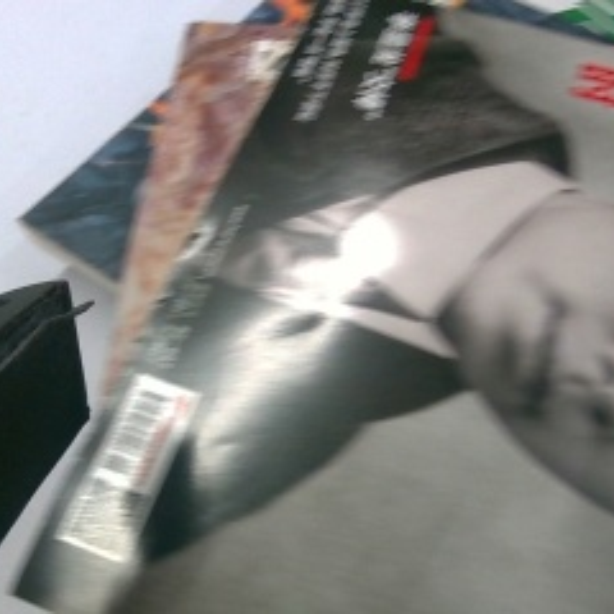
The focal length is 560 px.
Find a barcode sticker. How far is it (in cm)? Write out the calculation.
Pixel: (106, 512)
Edge pixels: (93, 550), (162, 382)
Apparent size = sqrt((162 - 93)**2 + (550 - 382)**2) = 182 px
Physical size ~ 3.9 cm
Distance = focal length * physical size / apparent size = 560 * 3.9 / 182 = 12.0 cm
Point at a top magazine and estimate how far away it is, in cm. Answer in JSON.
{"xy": [495, 172], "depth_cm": 16.5}
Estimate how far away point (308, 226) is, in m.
0.158
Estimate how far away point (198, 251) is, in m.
0.153
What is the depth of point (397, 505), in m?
0.125
